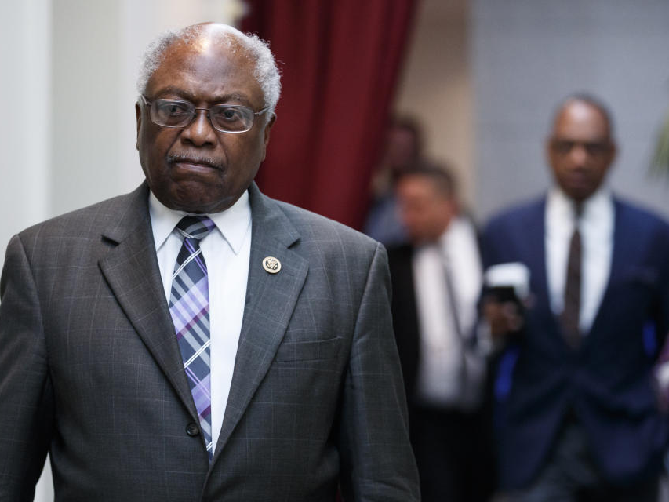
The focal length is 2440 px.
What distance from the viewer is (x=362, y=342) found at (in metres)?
4.70

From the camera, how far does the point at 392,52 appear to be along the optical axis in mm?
9251

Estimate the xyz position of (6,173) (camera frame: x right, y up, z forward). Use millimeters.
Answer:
(-828, 195, 6171)

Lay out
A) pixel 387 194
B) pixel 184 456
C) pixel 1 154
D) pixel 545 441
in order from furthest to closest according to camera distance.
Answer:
pixel 387 194 → pixel 545 441 → pixel 1 154 → pixel 184 456

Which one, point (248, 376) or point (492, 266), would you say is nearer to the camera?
point (248, 376)

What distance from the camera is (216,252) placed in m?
4.70

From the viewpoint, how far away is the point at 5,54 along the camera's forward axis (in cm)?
613

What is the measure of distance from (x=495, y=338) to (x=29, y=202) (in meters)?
2.59

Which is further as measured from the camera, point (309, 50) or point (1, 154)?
point (309, 50)

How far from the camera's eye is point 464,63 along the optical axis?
19006mm

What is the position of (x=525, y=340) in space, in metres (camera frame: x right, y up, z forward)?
(0.68, -0.32, 8.65)

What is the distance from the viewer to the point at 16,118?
6.31 meters

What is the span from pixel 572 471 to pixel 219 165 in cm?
417

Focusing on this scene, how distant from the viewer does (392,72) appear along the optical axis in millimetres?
9251

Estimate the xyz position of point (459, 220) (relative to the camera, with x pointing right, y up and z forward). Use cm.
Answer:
(56, 13, 1090)

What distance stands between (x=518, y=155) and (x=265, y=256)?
11157mm

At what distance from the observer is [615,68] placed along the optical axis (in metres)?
15.5

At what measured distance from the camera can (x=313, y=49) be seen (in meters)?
9.24

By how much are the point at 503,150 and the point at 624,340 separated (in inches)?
289

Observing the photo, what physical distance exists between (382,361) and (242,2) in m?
4.69

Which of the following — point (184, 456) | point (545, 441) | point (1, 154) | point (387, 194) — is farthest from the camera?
point (387, 194)

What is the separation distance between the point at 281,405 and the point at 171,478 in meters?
0.26

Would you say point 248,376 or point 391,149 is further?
point 391,149
